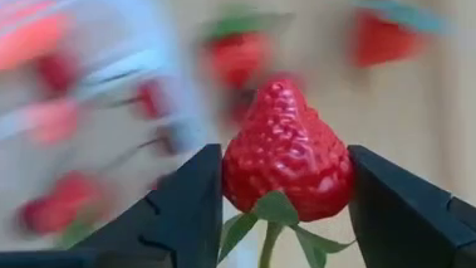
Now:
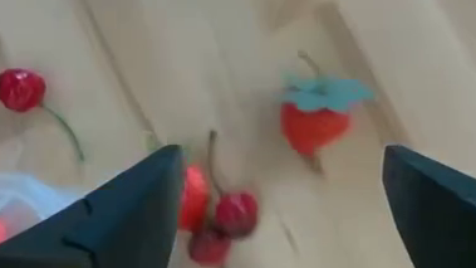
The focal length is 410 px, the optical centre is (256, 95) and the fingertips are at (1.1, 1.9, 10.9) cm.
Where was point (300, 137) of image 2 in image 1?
[366, 47]
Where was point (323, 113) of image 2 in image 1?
[395, 31]
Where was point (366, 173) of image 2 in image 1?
[408, 101]
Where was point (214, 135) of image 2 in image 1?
[291, 16]
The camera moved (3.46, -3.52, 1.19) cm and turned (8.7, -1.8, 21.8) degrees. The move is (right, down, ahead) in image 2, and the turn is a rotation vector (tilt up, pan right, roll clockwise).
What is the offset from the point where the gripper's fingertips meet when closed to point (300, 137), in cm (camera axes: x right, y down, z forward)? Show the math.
Match in image 1: (366, 47)
Lens distortion: small
With the camera's turn undone = (366, 47) rotated by (-8.7, 1.8, -21.8) degrees = (364, 68)
Shift in y = 68 − 137 = -69 px
Pixels from centre = 68 − 95 = -27 px
Depth = (focal length × move down − pixels from centre × move ahead) / shift = (410 × (-3.52) − (-27) × 1.19) / (-69) = (-1443.2 − (-32.13)) / (-69) = -1411.07 / (-69) = 20.5 cm
Right of the camera = (x − centre x) × depth / focal length = (300 − 256) × 20.5 / 410 = 2.2 cm
Down from the camera = (y − centre y) × depth / focal length = (137 − 95) × 20.5 / 410 = 2.1 cm
Offset = (right, down, depth) − fingertips = (2.2, 2.1, 20.5) − (1.1, 1.9, 10.9) = (1.1, 0.2, 9.6) cm
Is that point where the fingertips would close? no
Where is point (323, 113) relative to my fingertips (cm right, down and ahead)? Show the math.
Match in image 1: (395, 31)
Lens distortion: small
With the camera's turn undone = (395, 31) rotated by (-8.7, 1.8, -21.8) degrees = (384, 43)
Shift in y = 43 − 113 = -70 px
Pixels from centre = 43 − 95 = -52 px
Depth = (focal length × move down − pixels from centre × move ahead) / shift = (410 × (-3.52) − (-52) × 1.19) / (-70) = (-1443.2 − (-61.88)) / (-70) = -1381.32 / (-70) = 19.7 cm
Right of the camera = (x − centre x) × depth / focal length = (323 − 256) × 19.7 / 410 = 3.2 cm
Down from the camera = (y − centre y) × depth / focal length = (113 − 95) × 19.7 / 410 = 0.9 cm
Offset = (right, down, depth) − fingertips = (3.2, 0.9, 19.7) − (1.1, 1.9, 10.9) = (2.1, -1.0, 8.8) cm
Is that point where the fingertips would close? no
